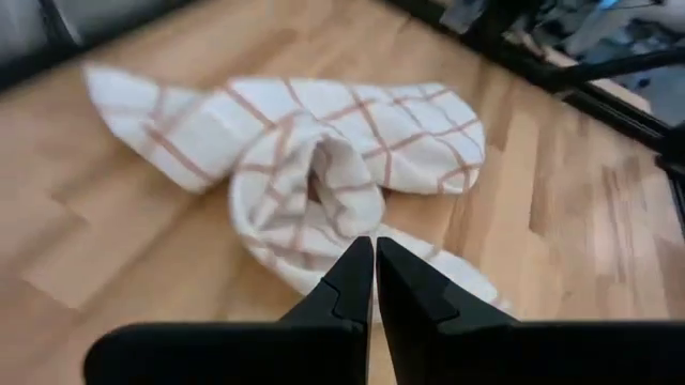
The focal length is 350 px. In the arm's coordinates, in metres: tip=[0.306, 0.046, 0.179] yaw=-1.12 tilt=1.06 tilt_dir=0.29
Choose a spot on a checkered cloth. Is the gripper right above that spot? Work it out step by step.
Checkered cloth: at (334, 138)
Where the gripper would land: (287, 381)
Error right in the image ~ 0.007 m
Error up in the image ~ 0.161 m
Image right, in the arm's axes = (cos(yaw), sin(yaw)) = (cos(-1.12), sin(-1.12)) = (0.436, -0.900)
Image up, in the arm's axes = (-sin(yaw), cos(yaw)) = (0.900, 0.436)
Move = error right * image right + error up * image up = 0.007 * (0.436, -0.900) + 0.161 * (0.900, 0.436) = (0.148, 0.064) m
New position = tip + move = (0.306, 0.046) + (0.148, 0.064) = (0.454, 0.110) m
Length of the move = sqrt(0.148**2 + 0.064**2) = 0.161 m
Lined up (within 0.02 m)? 0.161 >= 0.02, so no
